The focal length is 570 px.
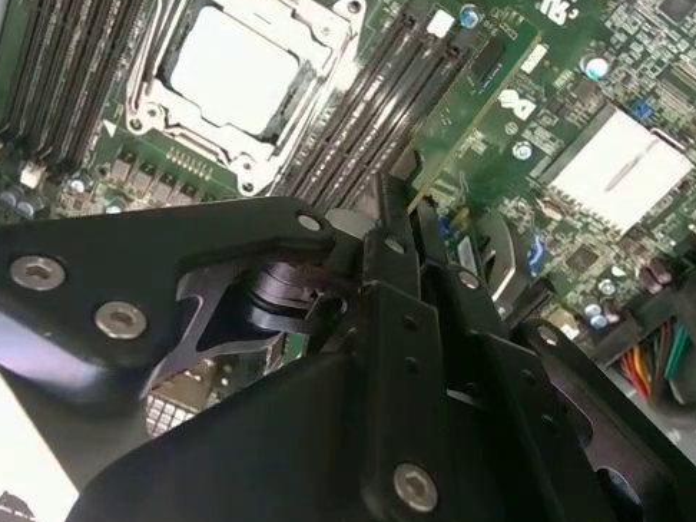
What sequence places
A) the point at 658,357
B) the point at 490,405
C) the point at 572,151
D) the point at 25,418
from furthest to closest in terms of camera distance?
the point at 658,357
the point at 572,151
the point at 490,405
the point at 25,418

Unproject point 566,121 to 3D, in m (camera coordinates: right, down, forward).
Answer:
(0.092, -0.059, 0.235)

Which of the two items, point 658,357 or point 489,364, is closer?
point 489,364

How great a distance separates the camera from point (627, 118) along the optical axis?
8.82 inches

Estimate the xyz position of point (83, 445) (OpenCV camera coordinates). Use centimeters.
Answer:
(-3.2, 2.3, 7.1)

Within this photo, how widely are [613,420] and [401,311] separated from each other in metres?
0.046

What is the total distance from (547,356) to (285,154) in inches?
6.46

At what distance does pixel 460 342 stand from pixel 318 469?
4.9 cm

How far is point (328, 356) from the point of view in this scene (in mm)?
91

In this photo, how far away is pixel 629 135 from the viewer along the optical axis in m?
0.226

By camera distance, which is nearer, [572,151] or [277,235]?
[277,235]

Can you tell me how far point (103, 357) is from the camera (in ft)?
0.229

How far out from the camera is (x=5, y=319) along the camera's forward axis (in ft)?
0.226

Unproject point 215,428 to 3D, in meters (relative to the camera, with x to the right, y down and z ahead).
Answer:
(-0.016, 0.021, 0.071)

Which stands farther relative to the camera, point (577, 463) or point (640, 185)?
point (640, 185)

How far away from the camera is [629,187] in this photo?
0.776 feet

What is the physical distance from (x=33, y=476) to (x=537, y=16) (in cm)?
21.6

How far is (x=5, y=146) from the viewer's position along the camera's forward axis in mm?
249

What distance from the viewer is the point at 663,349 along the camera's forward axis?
258 millimetres

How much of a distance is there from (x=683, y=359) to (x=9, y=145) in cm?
31.7

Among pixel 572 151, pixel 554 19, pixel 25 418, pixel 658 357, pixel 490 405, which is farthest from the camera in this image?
pixel 658 357

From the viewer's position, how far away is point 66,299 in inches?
2.91
